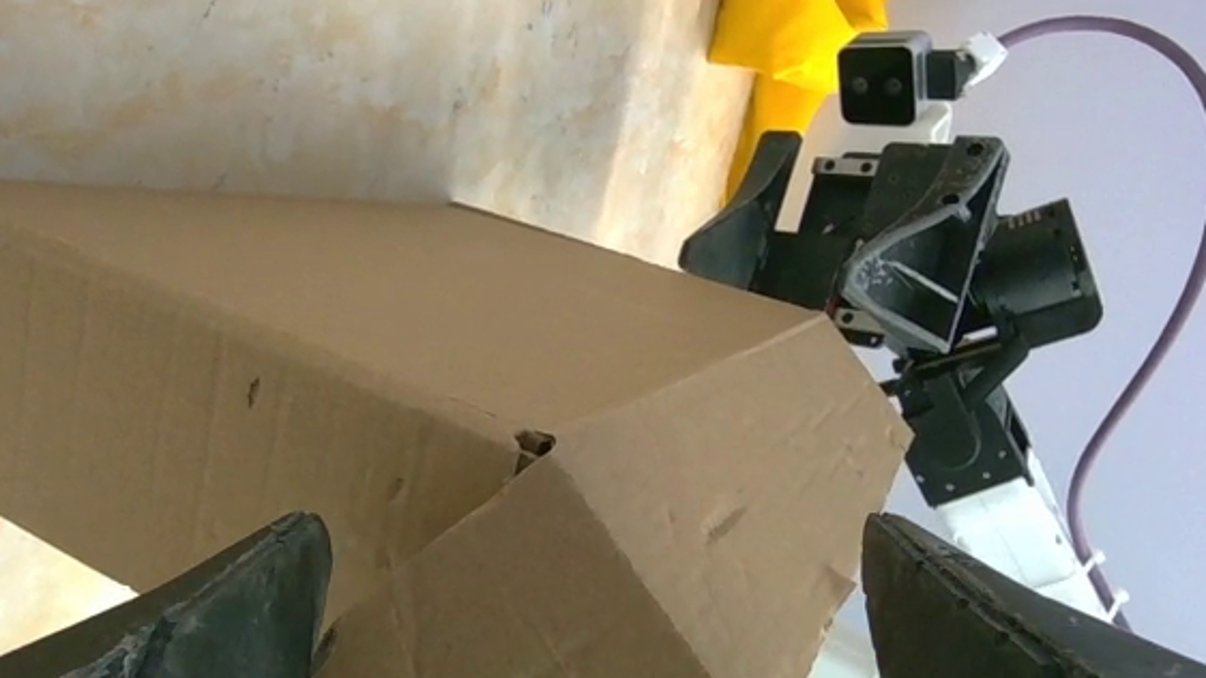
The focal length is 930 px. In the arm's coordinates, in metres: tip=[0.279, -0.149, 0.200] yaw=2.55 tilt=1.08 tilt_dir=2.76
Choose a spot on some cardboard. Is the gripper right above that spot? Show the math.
Cardboard: pixel (586, 440)
Where the gripper would land: (592, 534)
Gap right in the picture: about 0.008 m
Gap up in the picture: about 0.011 m
Picture right, in the arm's axes = (cos(yaw), sin(yaw)) = (cos(2.55), sin(2.55)) = (-0.830, 0.558)
Picture up, in the arm's axes = (-sin(yaw), cos(yaw)) = (-0.558, -0.830)
Move = gap right * picture right + gap up * picture up = 0.008 * (-0.830, 0.558) + 0.011 * (-0.558, -0.830) = (-0.013, -0.005) m
Goal = tip + move = (0.279, -0.149) + (-0.013, -0.005) = (0.266, -0.154) m
Distance to move = sqrt((-0.013)^2 + (-0.005)^2) = 0.014 m
Lined up (within 0.02 m)? 0.014 < 0.02, so yes
